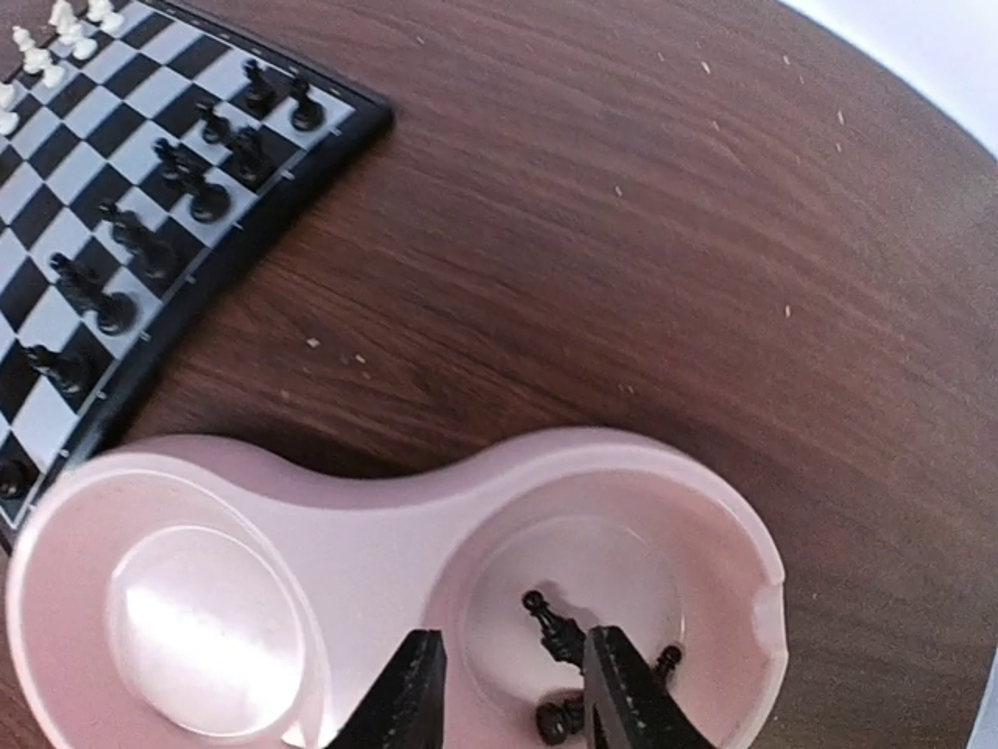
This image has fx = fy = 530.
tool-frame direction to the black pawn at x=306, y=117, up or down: up
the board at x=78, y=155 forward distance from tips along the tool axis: 6.7 inches
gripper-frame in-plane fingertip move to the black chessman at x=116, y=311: left by 6.7 inches, then up by 1.5 inches
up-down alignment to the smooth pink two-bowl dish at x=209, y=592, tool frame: down by 2.4 inches
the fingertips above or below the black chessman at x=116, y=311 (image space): below
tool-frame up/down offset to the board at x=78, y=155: up by 4.4 inches
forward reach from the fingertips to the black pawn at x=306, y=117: 7.2 inches
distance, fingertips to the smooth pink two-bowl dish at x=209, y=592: 5.7 inches
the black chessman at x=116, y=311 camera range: 7.2 inches
